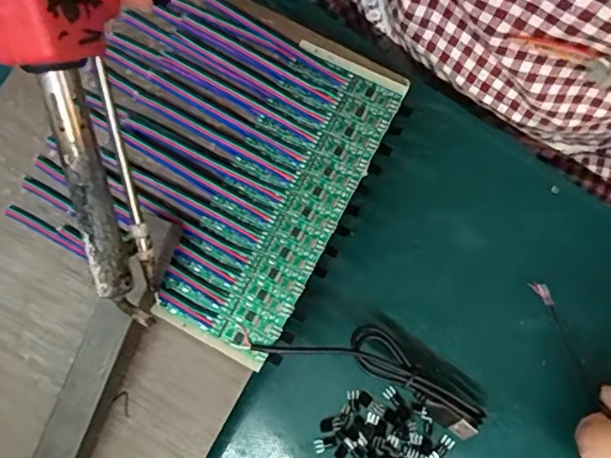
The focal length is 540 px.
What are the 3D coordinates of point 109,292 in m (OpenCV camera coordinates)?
(-0.073, 0.024, 0.216)

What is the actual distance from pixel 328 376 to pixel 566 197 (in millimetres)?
168

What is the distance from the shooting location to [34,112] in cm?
31.6

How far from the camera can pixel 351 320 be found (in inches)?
12.17

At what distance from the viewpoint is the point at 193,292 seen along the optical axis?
0.950 ft

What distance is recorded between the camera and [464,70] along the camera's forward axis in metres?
0.311

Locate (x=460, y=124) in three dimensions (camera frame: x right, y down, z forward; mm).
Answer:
(91, -61, 312)

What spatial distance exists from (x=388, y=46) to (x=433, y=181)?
0.145 meters

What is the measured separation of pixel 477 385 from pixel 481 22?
0.189 meters

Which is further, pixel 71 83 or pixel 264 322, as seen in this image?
pixel 264 322

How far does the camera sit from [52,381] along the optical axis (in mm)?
294

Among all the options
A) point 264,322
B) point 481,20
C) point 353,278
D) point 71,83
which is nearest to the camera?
point 71,83

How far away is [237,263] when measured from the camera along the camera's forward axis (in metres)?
0.288

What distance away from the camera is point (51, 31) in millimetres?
175

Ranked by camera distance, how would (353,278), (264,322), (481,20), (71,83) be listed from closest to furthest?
(71,83)
(481,20)
(264,322)
(353,278)

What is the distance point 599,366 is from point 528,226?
0.085 meters

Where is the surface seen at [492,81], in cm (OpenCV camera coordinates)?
(10.9, -8.6, 30.5)

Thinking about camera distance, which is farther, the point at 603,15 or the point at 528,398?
the point at 528,398

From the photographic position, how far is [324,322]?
0.312 meters

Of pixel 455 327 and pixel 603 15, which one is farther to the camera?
pixel 455 327

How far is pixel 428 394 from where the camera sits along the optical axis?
0.926ft

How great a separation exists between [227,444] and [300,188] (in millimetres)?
146

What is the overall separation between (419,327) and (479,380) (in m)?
0.043
